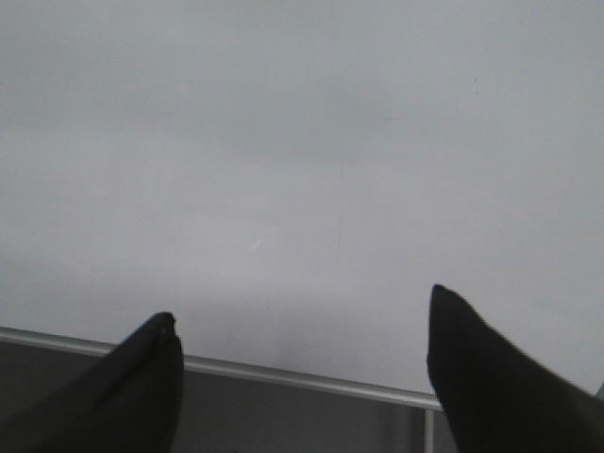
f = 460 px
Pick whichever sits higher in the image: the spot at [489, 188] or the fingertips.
the spot at [489, 188]
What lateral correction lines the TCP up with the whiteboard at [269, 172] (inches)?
left by 1.0
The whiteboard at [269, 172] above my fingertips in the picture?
yes
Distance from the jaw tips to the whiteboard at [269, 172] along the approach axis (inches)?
8.4
